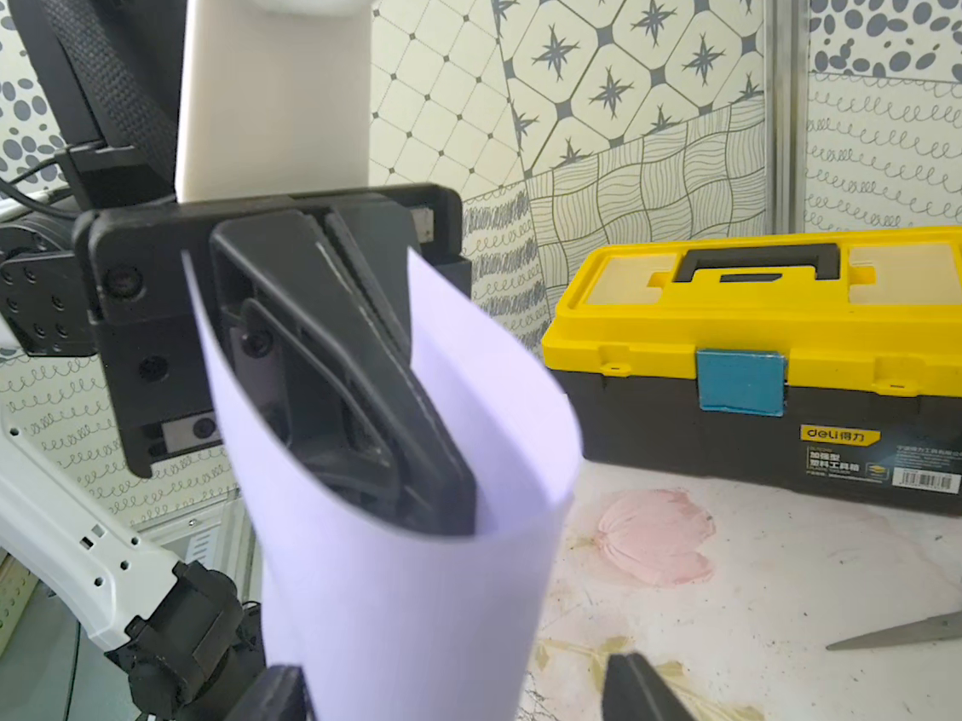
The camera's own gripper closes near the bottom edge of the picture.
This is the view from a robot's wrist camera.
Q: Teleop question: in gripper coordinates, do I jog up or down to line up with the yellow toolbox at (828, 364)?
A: down
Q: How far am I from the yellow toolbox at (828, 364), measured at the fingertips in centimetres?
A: 44.9 cm
